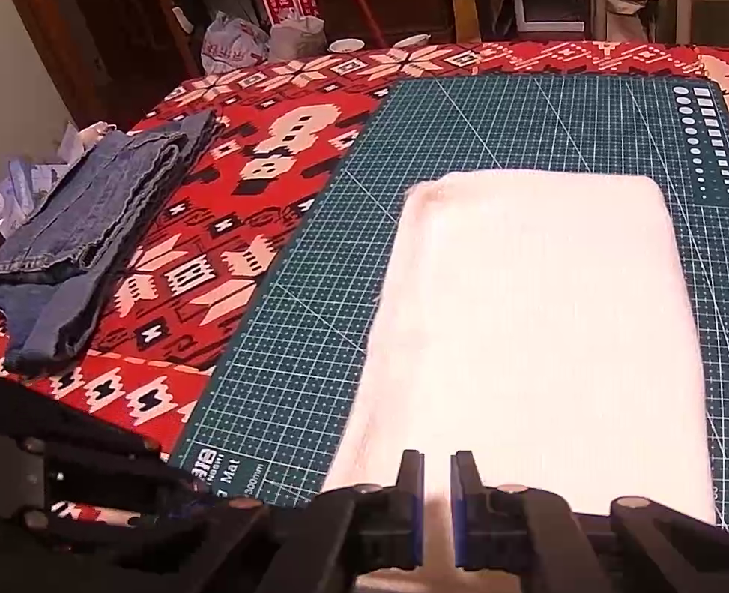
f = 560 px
The spot at (143, 270) vs the spot at (669, 153): is the first one nearer the camera? Answer in JSON. Answer: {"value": false}
Determine whether the green cutting mat at (306, 300) is positioned at a distance of less than 80 cm from the camera. Answer in JSON. Answer: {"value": true}
How far off is the green cutting mat at (306, 300) from the spot at (383, 357), in centimetres? Answer in JSON. Answer: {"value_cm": 13.0}
